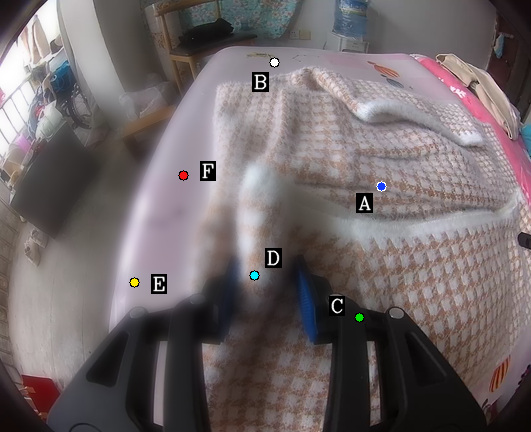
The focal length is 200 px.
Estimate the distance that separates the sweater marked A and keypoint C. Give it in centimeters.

10.3 cm

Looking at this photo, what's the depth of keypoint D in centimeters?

Looks like 9.6 cm.

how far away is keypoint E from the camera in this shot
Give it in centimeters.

I'd say 13.3 cm.

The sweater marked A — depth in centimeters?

Around 13.3 cm.

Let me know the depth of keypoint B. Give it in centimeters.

32.5 cm.

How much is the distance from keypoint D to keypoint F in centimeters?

12.9 cm or so.

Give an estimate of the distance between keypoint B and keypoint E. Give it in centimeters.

41.9 cm or so.

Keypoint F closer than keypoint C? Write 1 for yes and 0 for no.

0

